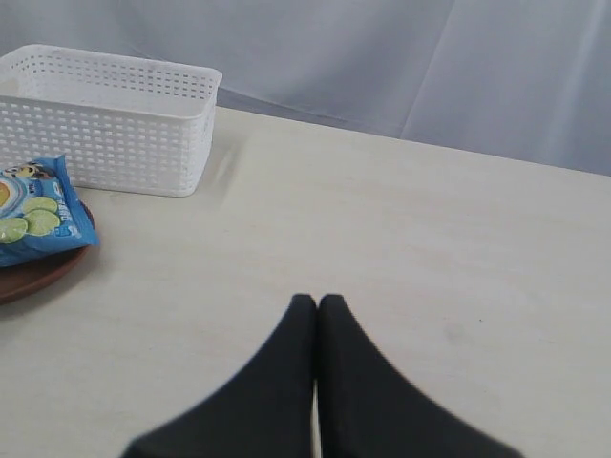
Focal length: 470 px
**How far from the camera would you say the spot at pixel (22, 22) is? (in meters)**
Roughly 0.945 m from the viewpoint.

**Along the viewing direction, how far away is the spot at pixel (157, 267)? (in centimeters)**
Around 38.9 cm.

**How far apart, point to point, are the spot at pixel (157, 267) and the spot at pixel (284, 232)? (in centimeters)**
About 12.3 cm apart.

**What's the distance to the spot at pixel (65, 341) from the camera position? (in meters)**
I'd estimate 0.319 m.

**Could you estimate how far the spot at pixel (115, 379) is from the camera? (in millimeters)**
I'd say 300 mm.

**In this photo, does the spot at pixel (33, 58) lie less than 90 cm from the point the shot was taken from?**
Yes

